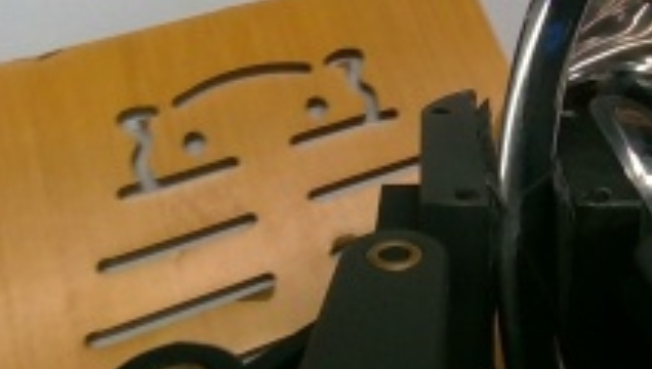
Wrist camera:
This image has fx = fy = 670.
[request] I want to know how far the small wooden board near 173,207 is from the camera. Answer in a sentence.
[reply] From the look of it, the small wooden board near 173,207 is 168 millimetres from the camera.
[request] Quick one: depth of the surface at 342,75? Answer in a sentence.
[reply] The surface at 342,75 is at a depth of 178 millimetres.
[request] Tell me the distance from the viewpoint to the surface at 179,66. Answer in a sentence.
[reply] The depth of the surface at 179,66 is 179 millimetres.
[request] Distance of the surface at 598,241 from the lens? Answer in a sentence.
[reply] The range from the camera to the surface at 598,241 is 75 millimetres.
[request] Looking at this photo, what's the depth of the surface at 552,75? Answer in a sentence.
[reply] The surface at 552,75 appears at a camera distance of 85 millimetres.
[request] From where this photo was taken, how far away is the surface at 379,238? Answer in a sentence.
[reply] From where the picture was taken, the surface at 379,238 is about 79 millimetres away.
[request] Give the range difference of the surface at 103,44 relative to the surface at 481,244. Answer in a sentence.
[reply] The depth of the surface at 103,44 minus the depth of the surface at 481,244 comes out to 101 millimetres.
